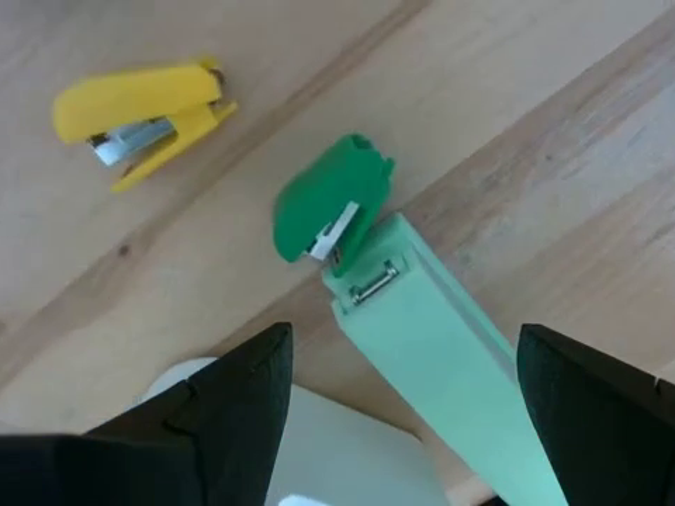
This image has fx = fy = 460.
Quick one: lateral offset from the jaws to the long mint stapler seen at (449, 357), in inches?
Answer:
Right 0.6 inches.
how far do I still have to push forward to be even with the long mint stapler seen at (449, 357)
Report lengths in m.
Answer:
0.012 meters.
